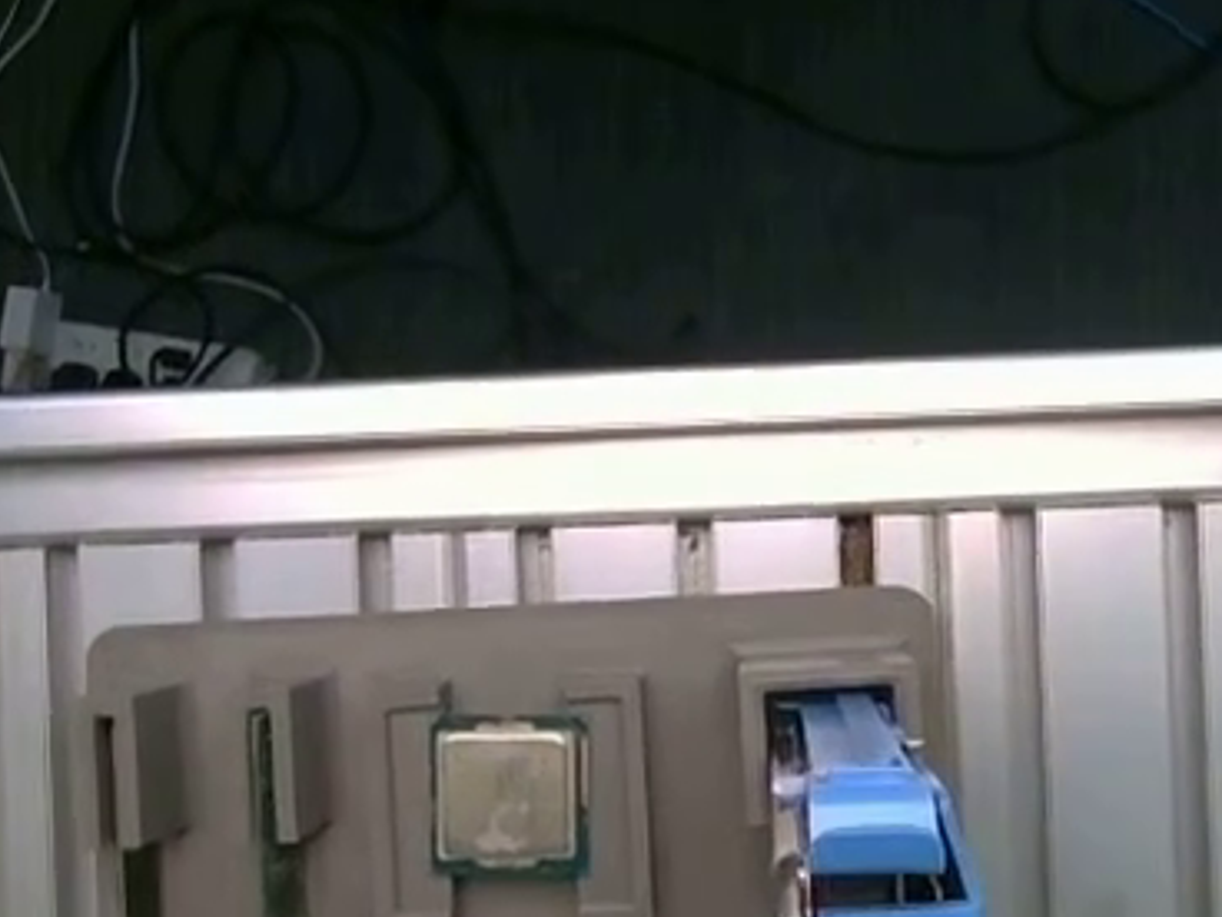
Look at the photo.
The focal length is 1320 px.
- width of the processor chip, in centimetres?
- 3.4 cm.
- What's the length of the vector from the grey parts tray @ x=416, y=835 to the processor chip @ x=506, y=769, in centimetres?
- 2.7 cm.
- How far from the camera would you say the grey parts tray is, in centimetres?
- 30.6 cm.
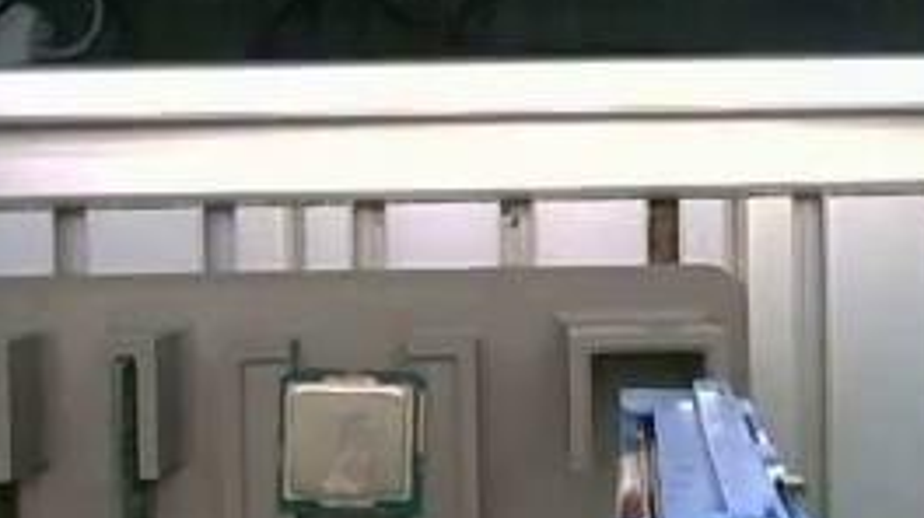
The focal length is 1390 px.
- What's the length of the vector from the processor chip @ x=351, y=425 to the grey parts tray @ x=292, y=516, in centimetres?
- 2.9 cm.
- How far from the camera would you say the grey parts tray is, in centimetres?
- 35.6 cm.
